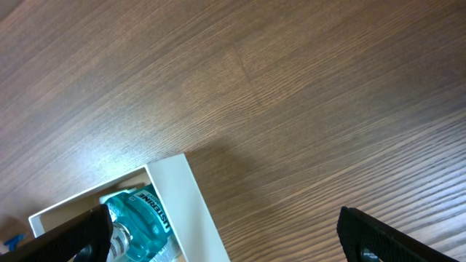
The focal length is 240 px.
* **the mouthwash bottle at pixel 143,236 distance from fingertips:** 17.6 cm.
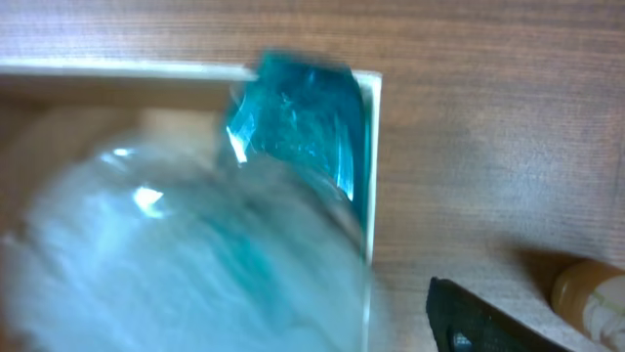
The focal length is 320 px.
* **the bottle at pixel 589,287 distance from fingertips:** 18.8 cm.
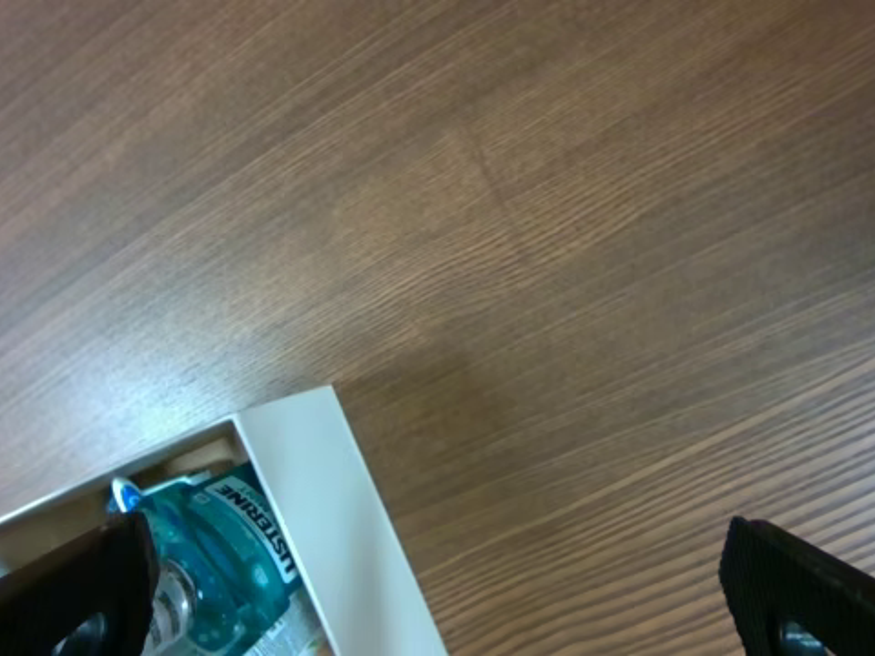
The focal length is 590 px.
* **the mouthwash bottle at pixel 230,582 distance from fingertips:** 17.6 cm.
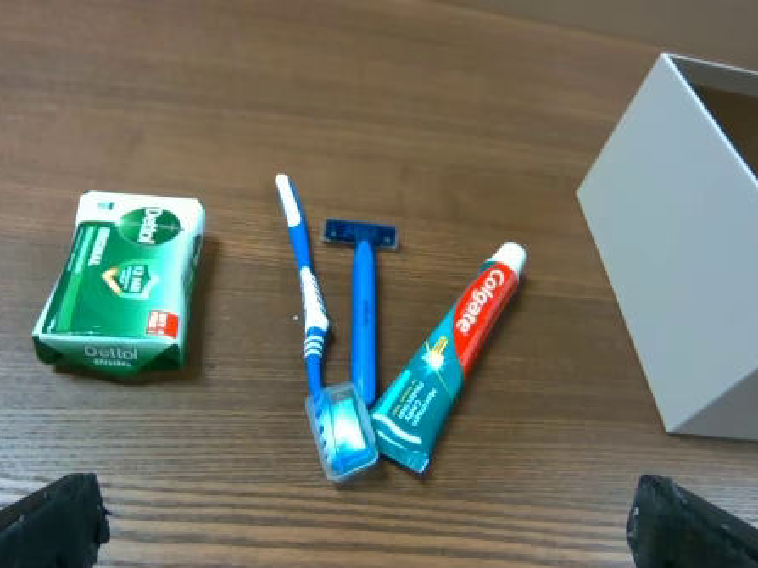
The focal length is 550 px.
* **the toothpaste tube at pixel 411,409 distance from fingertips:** 14.2 cm.
